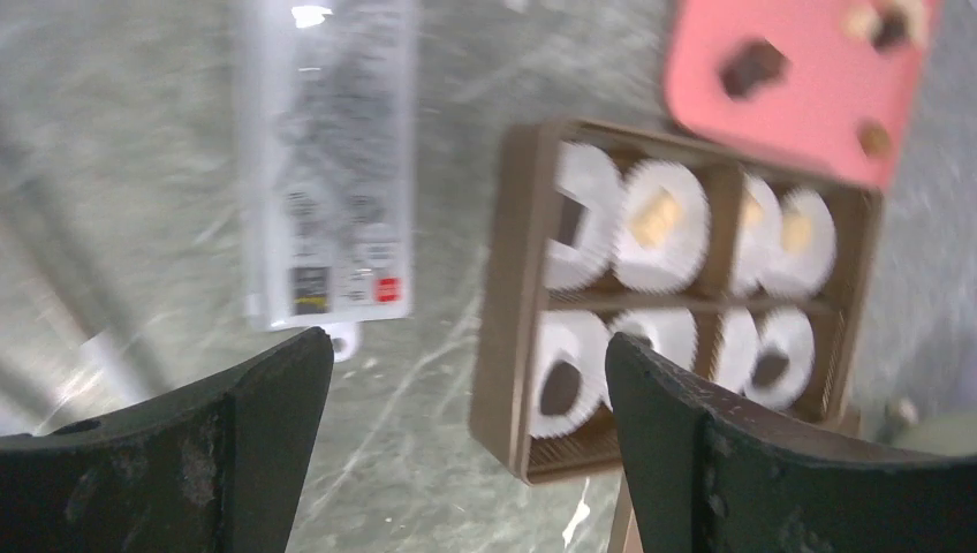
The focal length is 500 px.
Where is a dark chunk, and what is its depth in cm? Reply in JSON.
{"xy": [755, 68], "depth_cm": 35.3}
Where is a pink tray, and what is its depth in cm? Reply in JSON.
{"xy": [849, 85], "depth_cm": 43.5}
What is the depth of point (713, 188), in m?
0.341
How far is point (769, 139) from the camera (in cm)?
39.8
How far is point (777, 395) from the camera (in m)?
0.430
